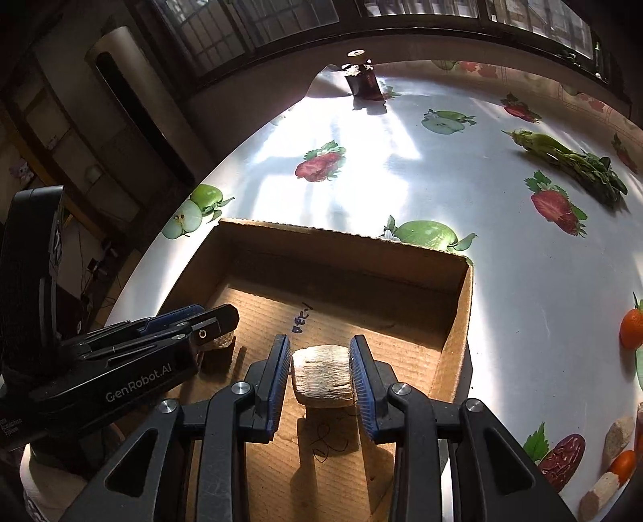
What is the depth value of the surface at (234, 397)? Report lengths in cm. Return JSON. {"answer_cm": 7.1}
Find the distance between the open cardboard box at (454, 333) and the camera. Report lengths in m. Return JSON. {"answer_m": 0.112}
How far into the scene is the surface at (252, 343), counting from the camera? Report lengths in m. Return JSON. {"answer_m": 0.169}
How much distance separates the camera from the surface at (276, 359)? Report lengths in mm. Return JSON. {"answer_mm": 95}
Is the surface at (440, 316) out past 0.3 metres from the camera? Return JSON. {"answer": false}
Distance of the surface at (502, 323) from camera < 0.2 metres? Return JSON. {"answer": true}
